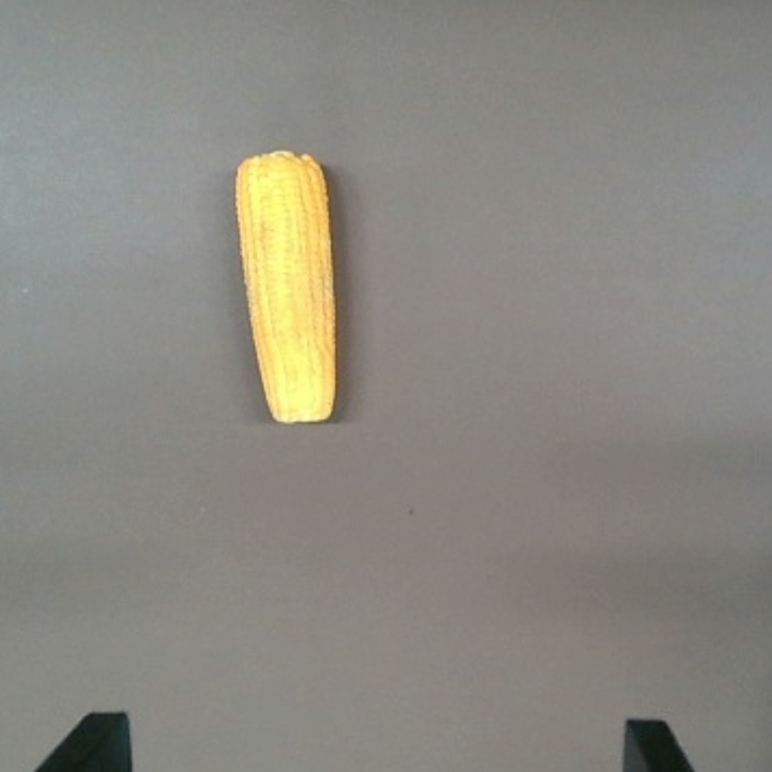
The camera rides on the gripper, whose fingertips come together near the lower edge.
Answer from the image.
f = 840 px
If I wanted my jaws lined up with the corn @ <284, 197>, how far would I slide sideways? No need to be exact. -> left 7cm
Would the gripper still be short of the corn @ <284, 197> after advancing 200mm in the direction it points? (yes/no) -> yes
